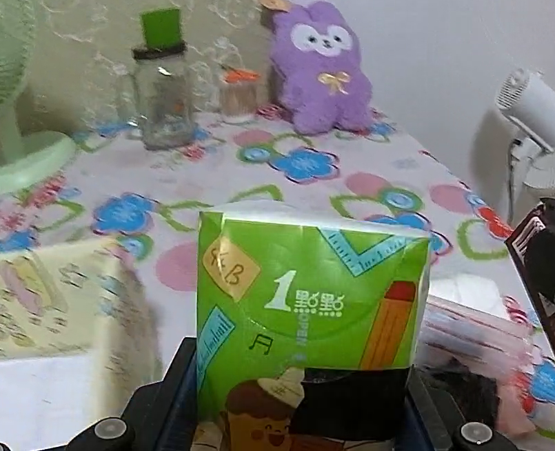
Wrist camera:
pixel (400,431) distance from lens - 8.7 cm
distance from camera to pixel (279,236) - 9.1 cm
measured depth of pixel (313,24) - 59.2 cm
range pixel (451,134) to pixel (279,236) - 85.2 cm
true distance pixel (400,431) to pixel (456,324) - 17.9 cm
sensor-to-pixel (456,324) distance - 24.5 cm
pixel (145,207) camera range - 44.4 cm
